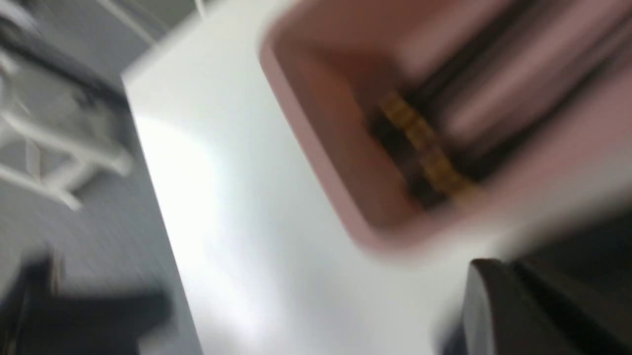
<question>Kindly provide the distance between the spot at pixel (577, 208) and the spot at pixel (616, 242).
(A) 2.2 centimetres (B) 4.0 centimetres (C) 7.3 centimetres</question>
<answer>B</answer>
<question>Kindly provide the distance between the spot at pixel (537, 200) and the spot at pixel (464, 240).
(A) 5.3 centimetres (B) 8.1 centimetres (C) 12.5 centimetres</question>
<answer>A</answer>
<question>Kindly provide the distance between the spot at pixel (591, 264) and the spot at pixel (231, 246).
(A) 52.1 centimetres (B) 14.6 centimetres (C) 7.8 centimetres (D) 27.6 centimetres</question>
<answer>D</answer>
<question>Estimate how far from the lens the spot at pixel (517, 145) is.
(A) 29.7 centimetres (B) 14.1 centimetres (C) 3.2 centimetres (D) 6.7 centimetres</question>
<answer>A</answer>
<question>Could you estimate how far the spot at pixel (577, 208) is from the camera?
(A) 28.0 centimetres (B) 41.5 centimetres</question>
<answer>A</answer>
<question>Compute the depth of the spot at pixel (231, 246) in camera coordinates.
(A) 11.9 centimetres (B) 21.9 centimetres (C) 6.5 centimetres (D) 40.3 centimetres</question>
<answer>D</answer>
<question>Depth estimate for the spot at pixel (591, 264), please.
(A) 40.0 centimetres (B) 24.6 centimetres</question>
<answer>B</answer>
